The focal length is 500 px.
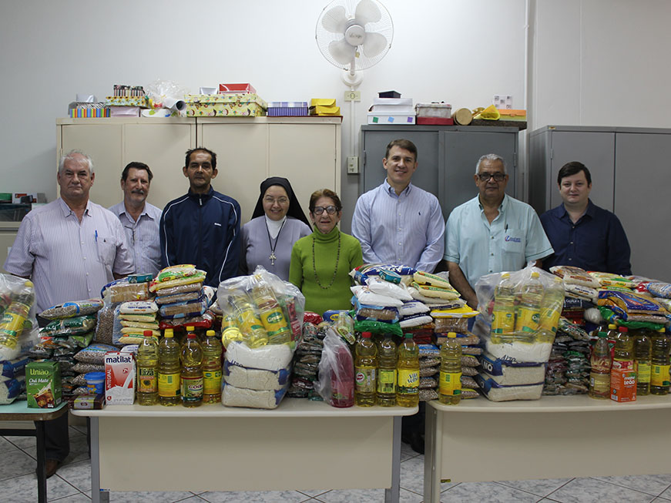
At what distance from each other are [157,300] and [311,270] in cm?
127

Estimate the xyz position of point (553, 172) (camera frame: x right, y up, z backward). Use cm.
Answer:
(171, 62, -401)

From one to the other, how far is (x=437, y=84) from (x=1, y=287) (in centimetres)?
374

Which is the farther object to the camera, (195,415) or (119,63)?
(119,63)

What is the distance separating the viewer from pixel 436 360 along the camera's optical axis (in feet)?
6.21

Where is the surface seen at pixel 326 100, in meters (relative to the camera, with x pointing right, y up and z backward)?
(-0.07, 1.17, -3.92)

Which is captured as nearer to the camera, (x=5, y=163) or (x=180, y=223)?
(x=180, y=223)

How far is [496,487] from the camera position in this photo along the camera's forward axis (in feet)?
9.01

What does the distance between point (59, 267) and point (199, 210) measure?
2.99ft

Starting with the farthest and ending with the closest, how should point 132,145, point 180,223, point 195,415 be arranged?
point 132,145 → point 180,223 → point 195,415

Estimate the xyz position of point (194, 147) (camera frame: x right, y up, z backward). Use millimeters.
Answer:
(-1101, 812, -3905)

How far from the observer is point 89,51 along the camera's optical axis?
4400 mm

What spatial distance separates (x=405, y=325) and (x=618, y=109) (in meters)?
3.85

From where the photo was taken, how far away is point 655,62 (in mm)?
4627

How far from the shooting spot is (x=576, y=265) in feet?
11.2

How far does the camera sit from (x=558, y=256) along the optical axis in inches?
136

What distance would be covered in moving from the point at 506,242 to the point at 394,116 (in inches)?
52.4

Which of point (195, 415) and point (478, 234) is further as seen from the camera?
point (478, 234)

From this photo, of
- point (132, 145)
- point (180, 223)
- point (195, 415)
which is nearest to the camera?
point (195, 415)

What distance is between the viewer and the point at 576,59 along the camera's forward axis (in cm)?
456

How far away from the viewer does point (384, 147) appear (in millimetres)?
3959

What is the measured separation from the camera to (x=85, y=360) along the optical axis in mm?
1840

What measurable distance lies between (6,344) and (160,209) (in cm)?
207
